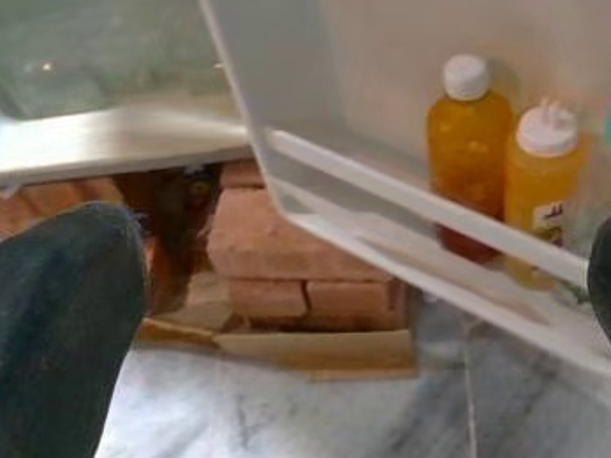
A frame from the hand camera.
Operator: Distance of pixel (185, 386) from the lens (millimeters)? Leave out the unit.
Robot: 934
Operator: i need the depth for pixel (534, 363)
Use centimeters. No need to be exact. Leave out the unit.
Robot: 86
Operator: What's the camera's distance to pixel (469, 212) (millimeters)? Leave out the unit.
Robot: 524
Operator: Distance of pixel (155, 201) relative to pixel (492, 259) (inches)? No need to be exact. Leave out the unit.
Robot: 22
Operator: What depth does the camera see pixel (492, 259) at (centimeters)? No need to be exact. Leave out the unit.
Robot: 58
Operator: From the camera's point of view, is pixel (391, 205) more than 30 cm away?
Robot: Yes.
